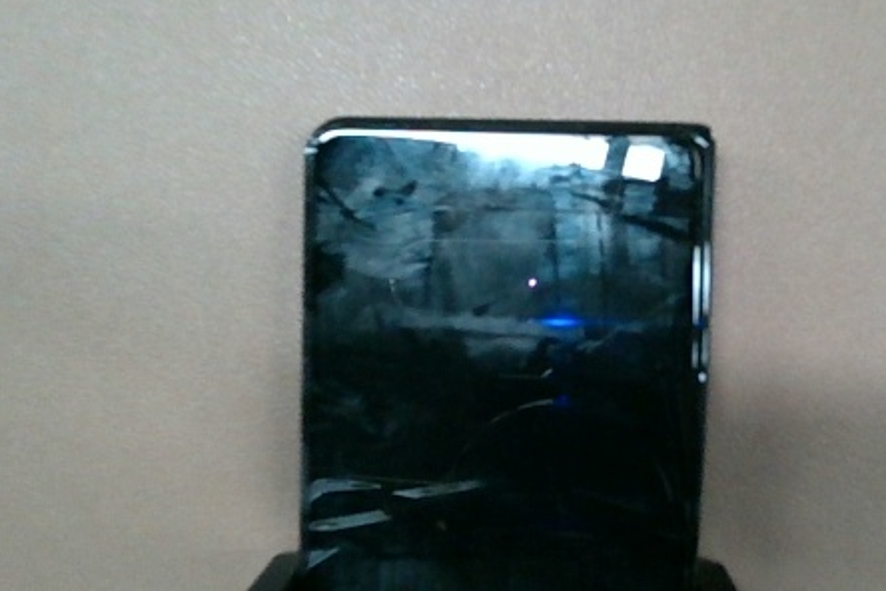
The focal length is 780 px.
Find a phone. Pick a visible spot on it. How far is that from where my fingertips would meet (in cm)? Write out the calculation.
Where the fingertips would meet: pixel (507, 587), depth ≈ 16.4 cm
Phone: pixel (505, 274), depth ≈ 13.0 cm
Ahead = object depth - fingertip depth = 13.0 - 16.4 = -3.4 cm
Right of the fingertips ≈ 0.2 cm
Down from the fingertips ≈ -6.5 cm
Straight-line distance = √(ahead² + right² + down²) = √((-3.4)² + 0.2² + (-6.5)²) = 7.3 cm
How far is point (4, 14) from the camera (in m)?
0.141
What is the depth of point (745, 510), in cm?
14.3
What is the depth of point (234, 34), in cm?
14.0
